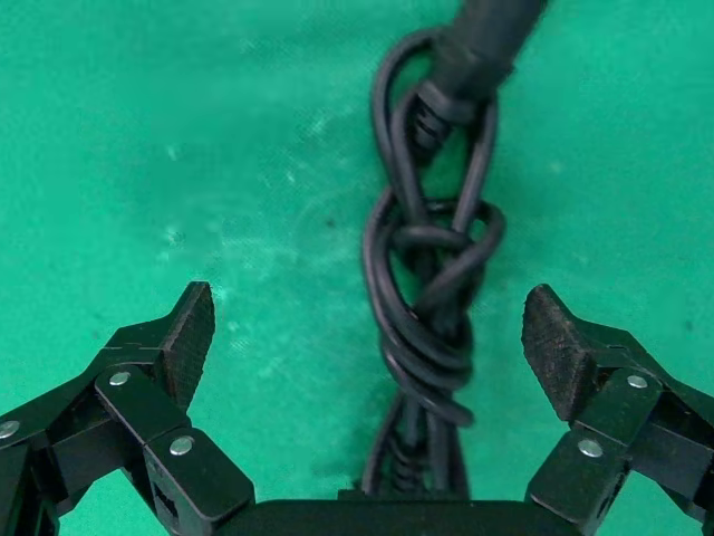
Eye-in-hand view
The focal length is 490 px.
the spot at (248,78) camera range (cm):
17
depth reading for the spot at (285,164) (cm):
18
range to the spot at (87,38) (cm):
17
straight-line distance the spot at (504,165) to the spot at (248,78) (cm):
10
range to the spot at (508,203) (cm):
18
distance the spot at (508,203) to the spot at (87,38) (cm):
16
